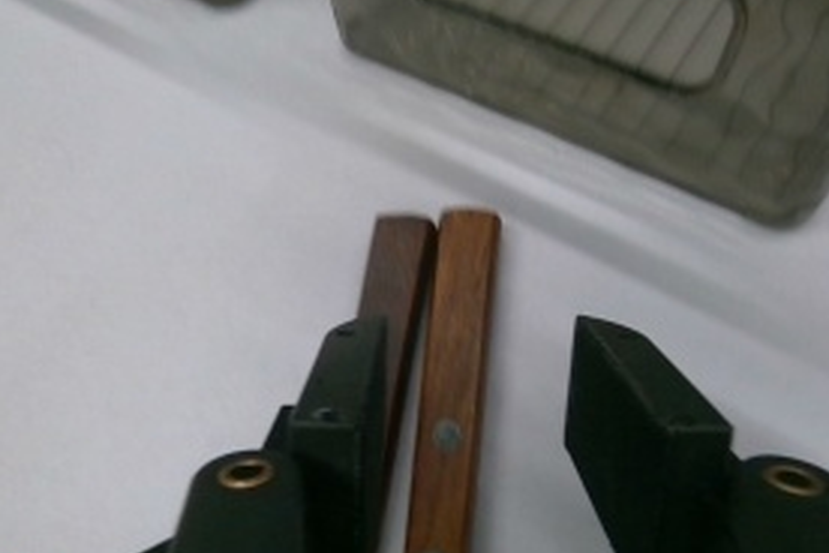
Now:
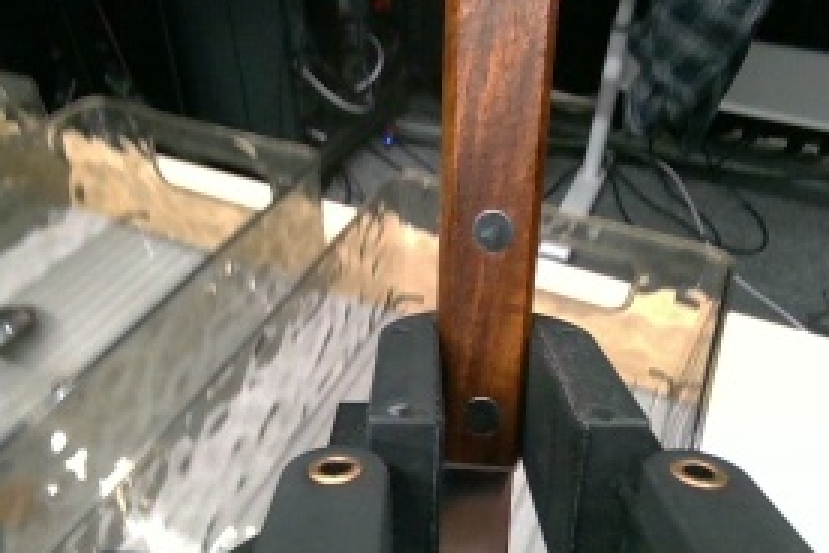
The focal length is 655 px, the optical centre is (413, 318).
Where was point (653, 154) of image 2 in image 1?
out of view
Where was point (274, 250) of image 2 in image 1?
out of view
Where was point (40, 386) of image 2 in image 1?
out of view
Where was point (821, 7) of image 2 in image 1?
out of view
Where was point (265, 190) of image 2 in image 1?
out of view
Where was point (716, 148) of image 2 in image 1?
out of view
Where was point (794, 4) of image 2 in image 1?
out of view
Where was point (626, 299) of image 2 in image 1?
out of view
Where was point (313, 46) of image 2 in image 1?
out of view
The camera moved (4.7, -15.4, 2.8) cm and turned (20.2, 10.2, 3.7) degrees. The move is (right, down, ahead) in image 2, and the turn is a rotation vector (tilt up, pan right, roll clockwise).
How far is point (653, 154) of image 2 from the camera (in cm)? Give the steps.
Match in image 1: out of view, so can't triangulate
Depth ≈ 167.7 cm
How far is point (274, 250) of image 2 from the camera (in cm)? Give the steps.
Match in image 1: out of view, so can't triangulate
Depth ≈ 30.2 cm
